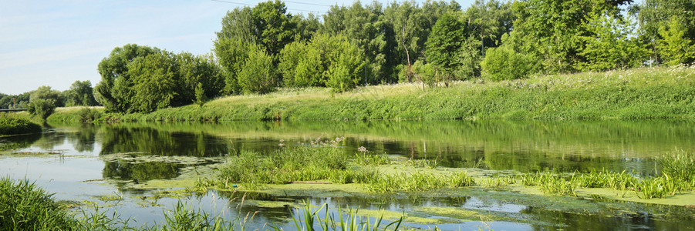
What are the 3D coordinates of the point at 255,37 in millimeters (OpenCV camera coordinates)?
(-14528, -12392, 70875)

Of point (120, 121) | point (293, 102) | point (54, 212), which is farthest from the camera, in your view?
point (120, 121)

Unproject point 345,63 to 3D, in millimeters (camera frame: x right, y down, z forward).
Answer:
(-271, -6108, 52531)

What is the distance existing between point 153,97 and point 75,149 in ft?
133

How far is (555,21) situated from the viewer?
40906 millimetres

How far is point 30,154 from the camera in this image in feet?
56.3

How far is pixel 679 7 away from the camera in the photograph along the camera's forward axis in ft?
144

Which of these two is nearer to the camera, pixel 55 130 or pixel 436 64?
pixel 55 130

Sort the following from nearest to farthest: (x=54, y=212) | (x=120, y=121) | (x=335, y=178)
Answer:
1. (x=54, y=212)
2. (x=335, y=178)
3. (x=120, y=121)

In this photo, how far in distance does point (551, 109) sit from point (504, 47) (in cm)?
2987

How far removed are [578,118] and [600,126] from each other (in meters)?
6.23

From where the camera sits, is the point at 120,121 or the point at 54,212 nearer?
the point at 54,212

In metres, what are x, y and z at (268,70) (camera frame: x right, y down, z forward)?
(-10.15, -5.76, 57.19)

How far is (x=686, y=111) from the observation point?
78.5 feet

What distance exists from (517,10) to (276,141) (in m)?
34.0

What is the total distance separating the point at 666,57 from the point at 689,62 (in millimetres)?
6924

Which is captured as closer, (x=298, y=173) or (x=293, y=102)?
(x=298, y=173)

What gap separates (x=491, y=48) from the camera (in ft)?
155

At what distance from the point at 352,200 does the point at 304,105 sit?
125ft

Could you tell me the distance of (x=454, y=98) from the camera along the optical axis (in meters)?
35.5

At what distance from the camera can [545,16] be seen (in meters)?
41.8

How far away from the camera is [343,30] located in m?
72.4

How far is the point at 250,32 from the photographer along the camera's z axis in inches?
2785
